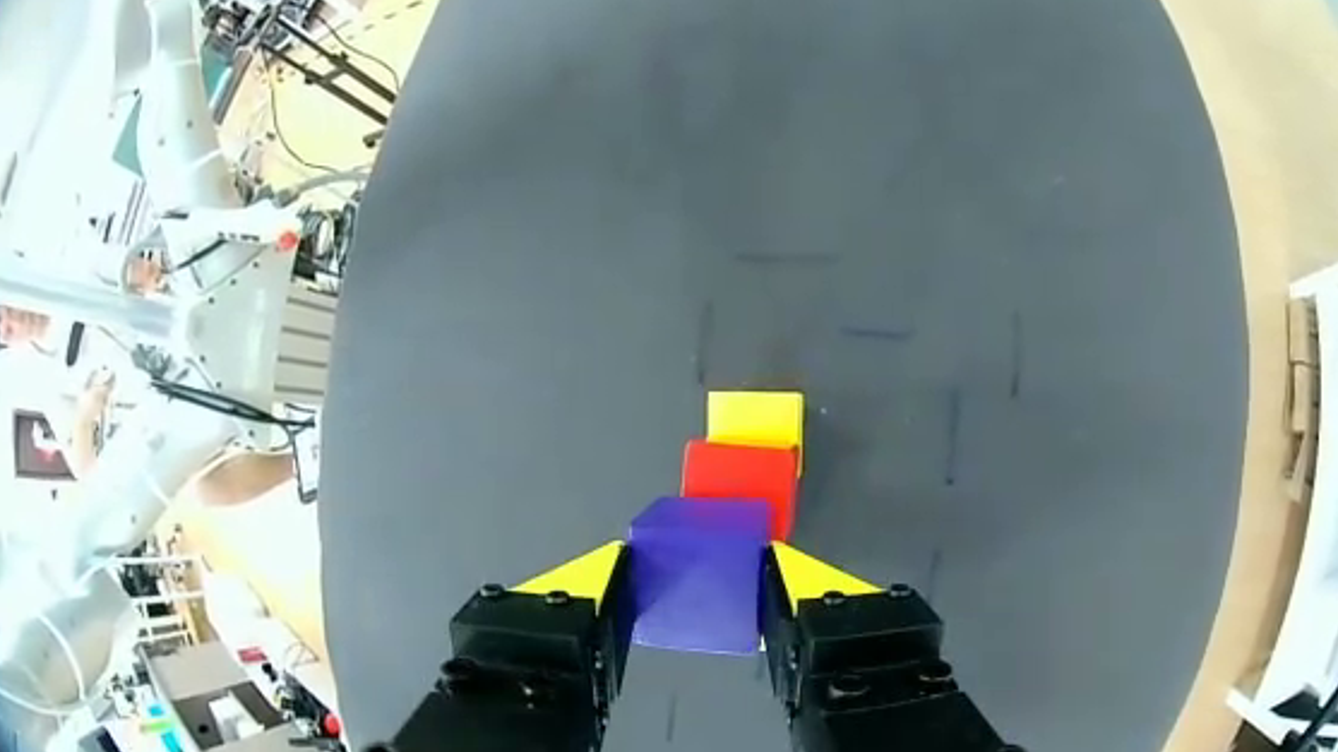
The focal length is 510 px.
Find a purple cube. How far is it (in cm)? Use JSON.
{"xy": [695, 580], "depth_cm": 10.2}
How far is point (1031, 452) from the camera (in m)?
0.217
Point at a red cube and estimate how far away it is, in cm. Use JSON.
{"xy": [741, 486], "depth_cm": 12.4}
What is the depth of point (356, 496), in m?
0.319
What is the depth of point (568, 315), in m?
0.286
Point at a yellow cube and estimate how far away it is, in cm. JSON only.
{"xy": [753, 421], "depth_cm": 16.4}
